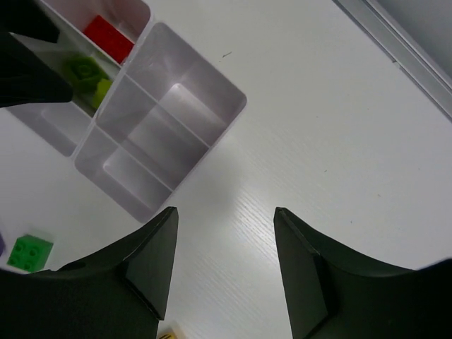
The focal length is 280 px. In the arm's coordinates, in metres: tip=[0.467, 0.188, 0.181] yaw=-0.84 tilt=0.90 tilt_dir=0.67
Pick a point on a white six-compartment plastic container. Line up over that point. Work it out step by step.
White six-compartment plastic container: pixel (168, 105)
Where the gripper would land: (215, 197)
Gap right in the image ≈ -0.056 m
Gap up in the image ≈ 0.112 m
Image right, in the arm's axes = (cos(yaw), sin(yaw)) = (cos(-0.84), sin(-0.84)) = (0.667, -0.745)
Image up, in the arm's axes = (-sin(yaw), cos(yaw)) = (0.745, 0.667)
Move = gap right × image right + gap up × image up = -0.056 × (0.667, -0.745) + 0.112 × (0.745, 0.667) = (0.046, 0.116) m
Target = tip + move = (0.467, 0.188) + (0.046, 0.116) = (0.513, 0.304) m
Distance to move = √(0.046² + 0.116²) = 0.125 m
Lined up already (within 0.02 m)? 0.125 ≥ 0.02, so no
